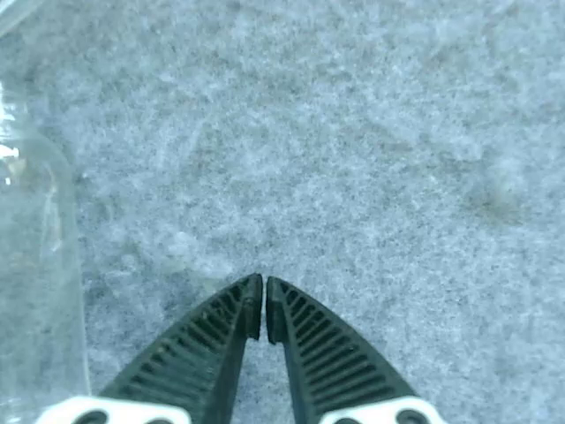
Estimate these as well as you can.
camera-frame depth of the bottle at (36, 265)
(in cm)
14.6 cm from the camera.
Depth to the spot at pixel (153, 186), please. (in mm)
Around 147 mm.
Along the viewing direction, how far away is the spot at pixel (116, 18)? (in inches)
Estimated at 6.2 in.
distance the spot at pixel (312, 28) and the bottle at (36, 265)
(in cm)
Best guess: 13.5 cm.
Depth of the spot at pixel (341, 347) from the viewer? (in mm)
The spot at pixel (341, 347) sits about 95 mm away.
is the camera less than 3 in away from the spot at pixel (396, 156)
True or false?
false
